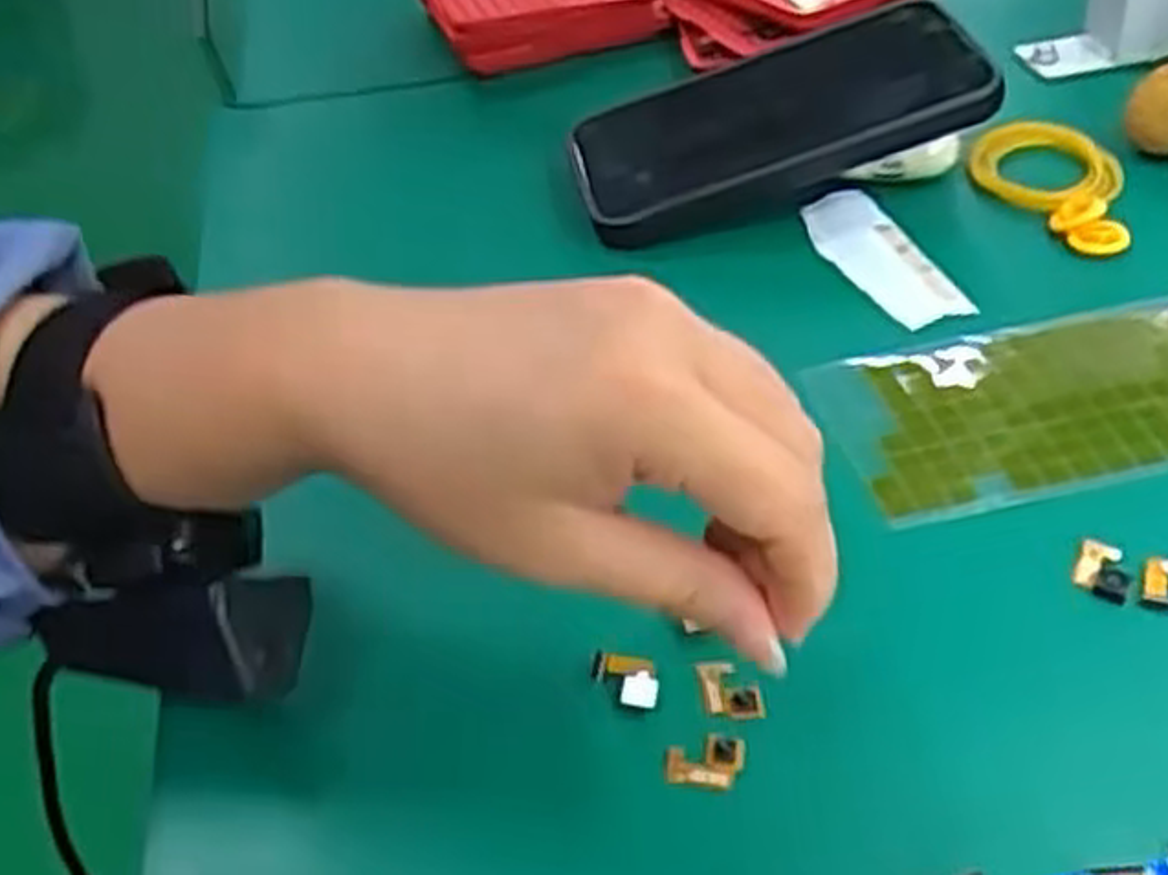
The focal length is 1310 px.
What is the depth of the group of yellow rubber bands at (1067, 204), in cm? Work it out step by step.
Opposite edges: (973, 141), (1130, 247)
Real size ≈ 7.3 cm
Size in the image = √((1130 − 973)² + (247 − 141)²) = 189 px
Distance = focal length × real size / size in the image = 1310 × 7.3 / 189 = 50.6 cm
